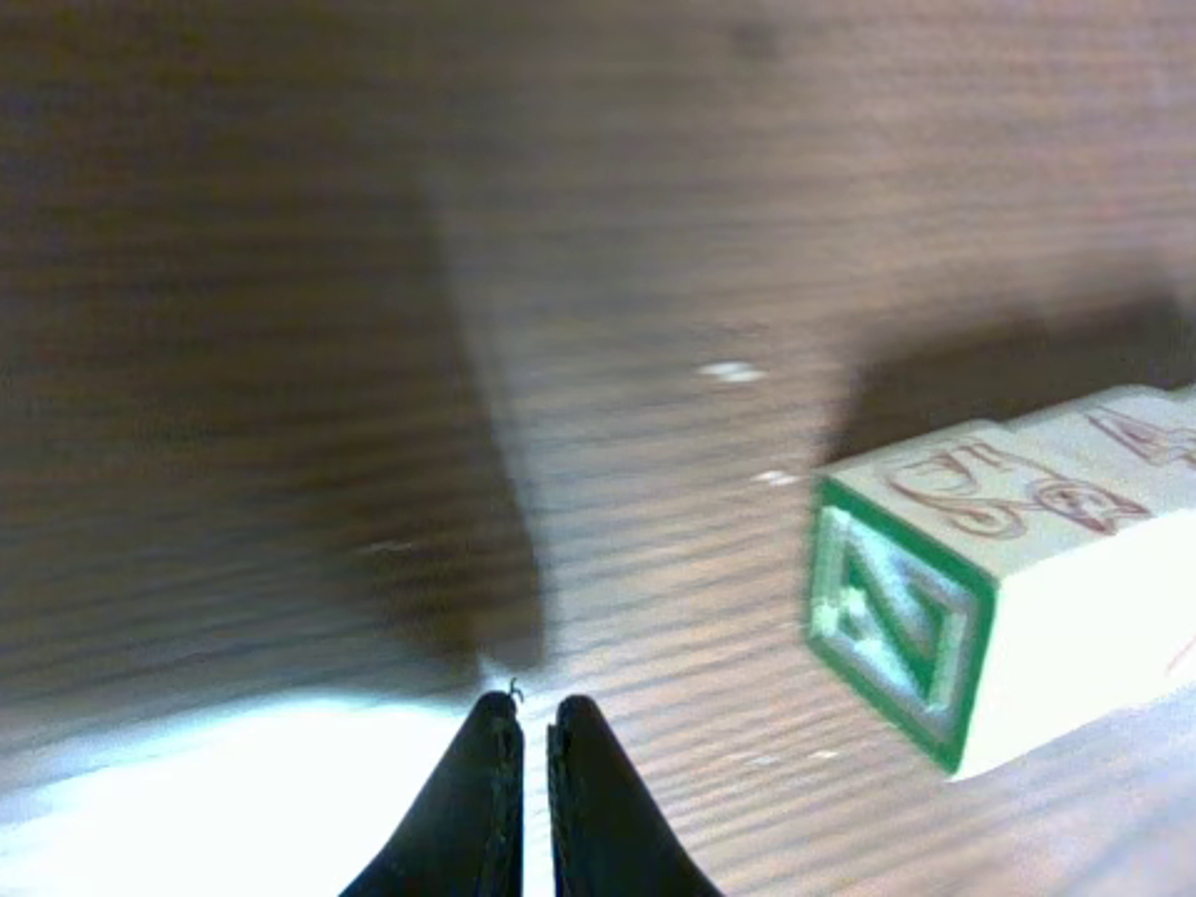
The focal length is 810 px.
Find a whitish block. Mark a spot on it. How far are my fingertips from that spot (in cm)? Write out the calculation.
Where the fingertips would meet: pixel (528, 736), depth ≈ 9.5 cm
Whitish block: pixel (987, 546), depth ≈ 9.1 cm
Forward = object depth - fingertip depth = 9.1 - 9.5 = -0.4 cm
Right of the fingertips ≈ 5.2 cm
Down from the fingertips ≈ -2.3 cm
Total distance = √(forward² + right² + down²) = √((-0.4)² + 5.2² + (-2.3)²) = 5.7 cm
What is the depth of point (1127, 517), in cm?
9.3
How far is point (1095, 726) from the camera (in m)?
0.172
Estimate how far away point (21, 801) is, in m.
0.083
